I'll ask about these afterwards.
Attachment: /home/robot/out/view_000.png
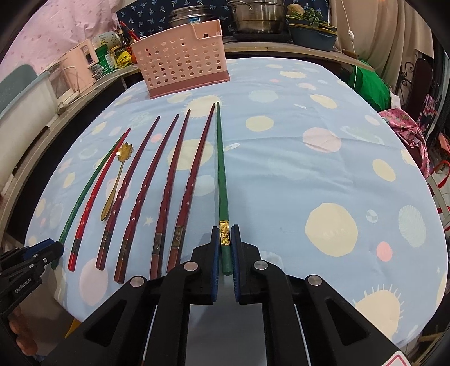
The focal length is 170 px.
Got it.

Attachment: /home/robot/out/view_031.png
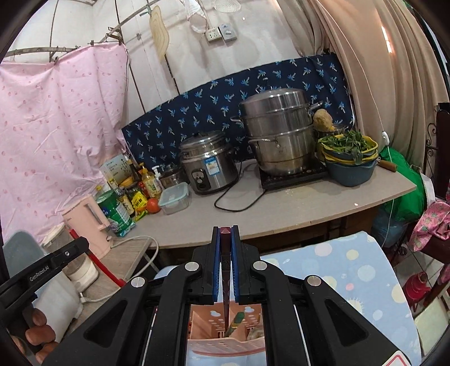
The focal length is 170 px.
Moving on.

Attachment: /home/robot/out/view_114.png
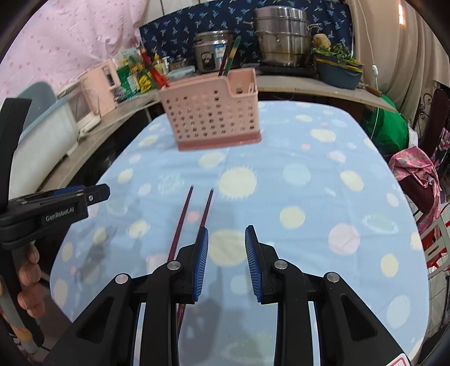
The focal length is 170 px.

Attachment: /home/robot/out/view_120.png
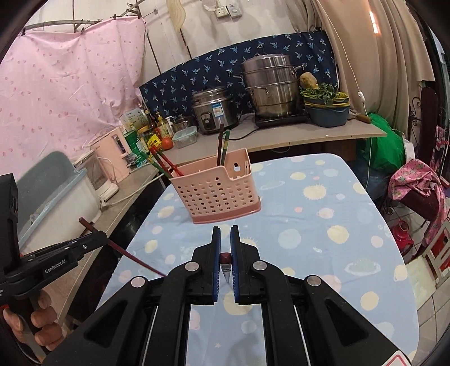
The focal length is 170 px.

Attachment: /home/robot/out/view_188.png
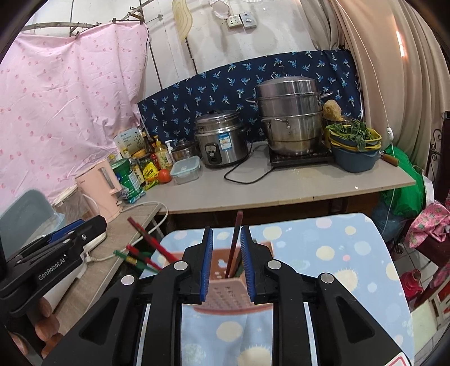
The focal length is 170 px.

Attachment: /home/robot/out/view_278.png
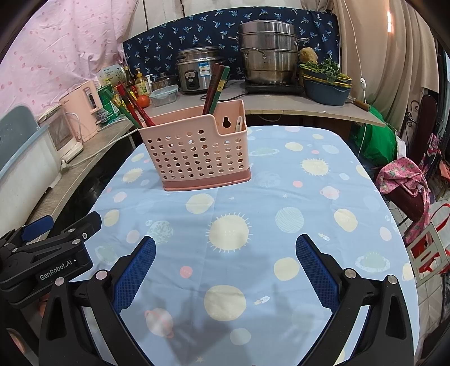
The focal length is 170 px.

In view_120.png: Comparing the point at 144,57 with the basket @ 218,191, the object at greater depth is the point at 144,57.
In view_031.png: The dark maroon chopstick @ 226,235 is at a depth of 10.8 centimetres.
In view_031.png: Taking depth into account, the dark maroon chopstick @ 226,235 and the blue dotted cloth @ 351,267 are 38.8 centimetres apart.
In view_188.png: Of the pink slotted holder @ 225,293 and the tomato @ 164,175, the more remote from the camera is the tomato.
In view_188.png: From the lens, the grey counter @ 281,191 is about 57.3 centimetres away.
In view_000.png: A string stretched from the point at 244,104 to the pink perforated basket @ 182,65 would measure 17.0 centimetres.
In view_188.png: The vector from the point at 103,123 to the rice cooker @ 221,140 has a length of 72.1 centimetres.
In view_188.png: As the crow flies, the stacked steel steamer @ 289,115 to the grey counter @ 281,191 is 29.2 centimetres.
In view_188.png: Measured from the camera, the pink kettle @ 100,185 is 58.0 centimetres away.
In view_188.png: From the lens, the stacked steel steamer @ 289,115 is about 58.6 centimetres away.
